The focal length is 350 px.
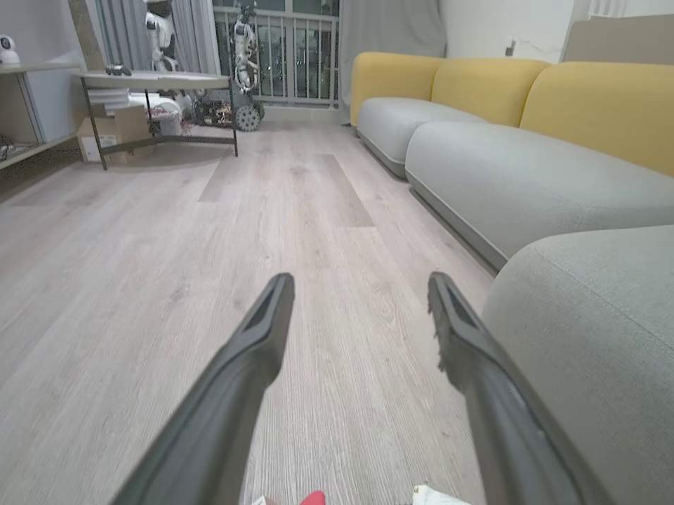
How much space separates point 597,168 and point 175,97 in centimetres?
310.8

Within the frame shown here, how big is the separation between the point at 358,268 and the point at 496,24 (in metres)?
2.335

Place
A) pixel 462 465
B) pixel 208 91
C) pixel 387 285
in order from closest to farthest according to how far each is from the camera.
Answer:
pixel 462 465 → pixel 387 285 → pixel 208 91

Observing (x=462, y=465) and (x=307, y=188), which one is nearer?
(x=462, y=465)

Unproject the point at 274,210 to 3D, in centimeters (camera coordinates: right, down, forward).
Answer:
(-26.2, -18.0, 148.8)

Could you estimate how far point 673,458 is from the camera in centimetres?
30.7

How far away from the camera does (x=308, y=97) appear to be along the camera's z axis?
362.5cm

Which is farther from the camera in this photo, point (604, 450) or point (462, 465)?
point (462, 465)

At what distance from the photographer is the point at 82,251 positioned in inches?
45.95

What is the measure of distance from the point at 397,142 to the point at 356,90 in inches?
46.16

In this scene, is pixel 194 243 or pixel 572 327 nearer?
pixel 572 327

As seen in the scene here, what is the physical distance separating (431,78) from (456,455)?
2.725 meters

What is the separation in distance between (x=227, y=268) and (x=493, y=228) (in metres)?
0.829

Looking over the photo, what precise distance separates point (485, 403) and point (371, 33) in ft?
12.229

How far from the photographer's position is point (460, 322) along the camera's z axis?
86 mm

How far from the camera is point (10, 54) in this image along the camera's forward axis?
1703 millimetres

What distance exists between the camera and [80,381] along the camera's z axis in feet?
2.368

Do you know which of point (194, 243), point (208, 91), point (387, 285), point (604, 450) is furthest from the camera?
point (208, 91)

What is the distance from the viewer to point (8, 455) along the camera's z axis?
587mm

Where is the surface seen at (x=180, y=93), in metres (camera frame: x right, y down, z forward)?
(-1.331, -1.356, 2.975)

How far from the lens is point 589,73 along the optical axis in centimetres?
128.3

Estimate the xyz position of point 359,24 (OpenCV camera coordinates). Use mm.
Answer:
(208, -2140, 3112)

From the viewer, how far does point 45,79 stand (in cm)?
161.3
